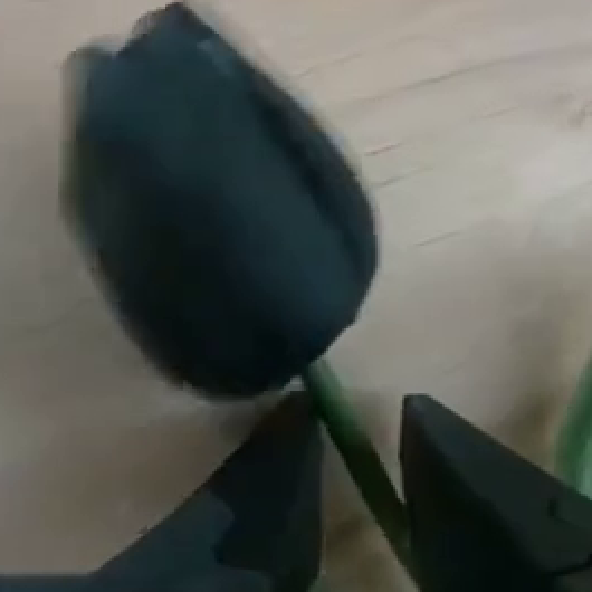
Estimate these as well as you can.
How wide should I open the fingers to get around the dark tulip, in inches? -> ~1.2 in
What's the z-distance of the dark tulip from the camera, in inches? -> ~3.1 in
